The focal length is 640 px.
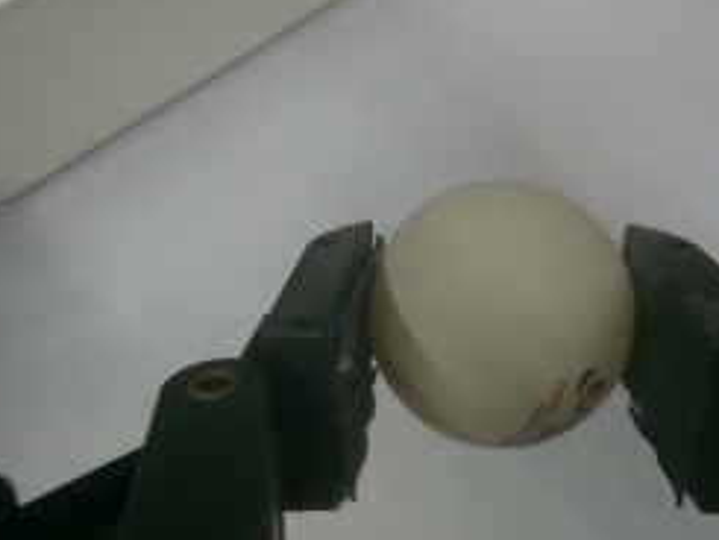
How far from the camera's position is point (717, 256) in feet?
0.85

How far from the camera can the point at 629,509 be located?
232mm

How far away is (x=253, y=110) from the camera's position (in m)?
0.31

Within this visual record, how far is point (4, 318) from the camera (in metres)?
0.29

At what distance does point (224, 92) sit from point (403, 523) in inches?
8.31

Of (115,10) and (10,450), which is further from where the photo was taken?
(10,450)

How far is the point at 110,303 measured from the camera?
0.28 metres

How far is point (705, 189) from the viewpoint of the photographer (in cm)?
26.9

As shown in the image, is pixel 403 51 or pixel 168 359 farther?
pixel 403 51

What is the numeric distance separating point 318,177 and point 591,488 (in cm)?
17.4

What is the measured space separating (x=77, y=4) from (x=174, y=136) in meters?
0.08

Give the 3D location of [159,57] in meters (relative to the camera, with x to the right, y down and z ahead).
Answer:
(-0.085, -0.092, 0.280)

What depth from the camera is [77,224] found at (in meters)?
0.30

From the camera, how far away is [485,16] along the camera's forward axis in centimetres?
31.3

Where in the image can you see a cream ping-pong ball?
[497, 312]

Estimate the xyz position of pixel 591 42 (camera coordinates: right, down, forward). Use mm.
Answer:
(115, -113, 301)

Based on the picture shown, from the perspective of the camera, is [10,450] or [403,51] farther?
[403,51]

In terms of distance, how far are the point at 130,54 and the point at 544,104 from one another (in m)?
0.18
